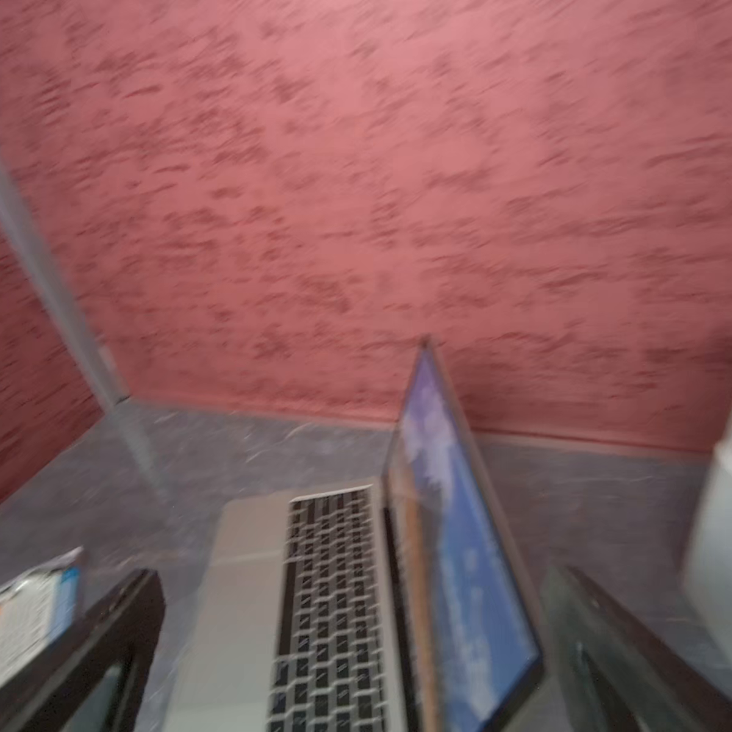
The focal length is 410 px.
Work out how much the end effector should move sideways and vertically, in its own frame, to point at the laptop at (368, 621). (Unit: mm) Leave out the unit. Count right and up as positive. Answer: 18, -298
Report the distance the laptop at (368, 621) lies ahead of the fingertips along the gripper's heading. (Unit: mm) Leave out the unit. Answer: 185
